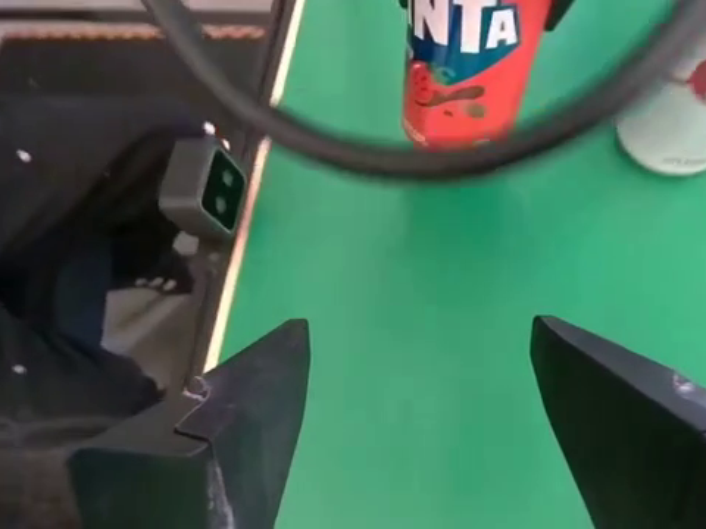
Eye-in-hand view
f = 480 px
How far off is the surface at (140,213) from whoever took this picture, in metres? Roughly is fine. 0.74
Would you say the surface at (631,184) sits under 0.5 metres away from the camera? yep
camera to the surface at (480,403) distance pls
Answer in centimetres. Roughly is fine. 25
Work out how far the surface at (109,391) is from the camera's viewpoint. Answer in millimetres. 613
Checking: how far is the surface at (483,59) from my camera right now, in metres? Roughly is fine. 0.21
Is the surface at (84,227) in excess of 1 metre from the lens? nope
